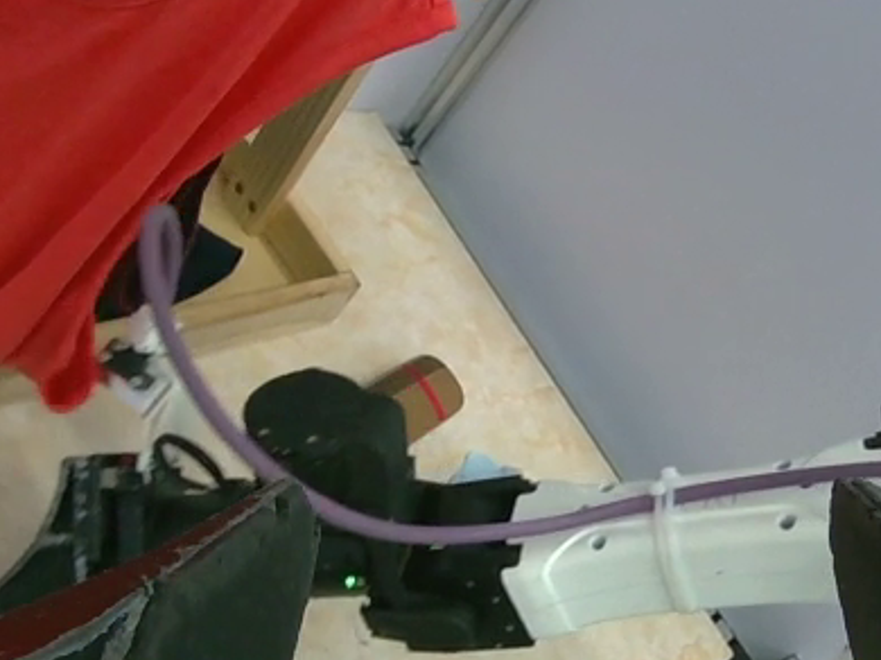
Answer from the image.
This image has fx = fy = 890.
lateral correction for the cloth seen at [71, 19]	left
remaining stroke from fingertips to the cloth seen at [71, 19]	0.271 m
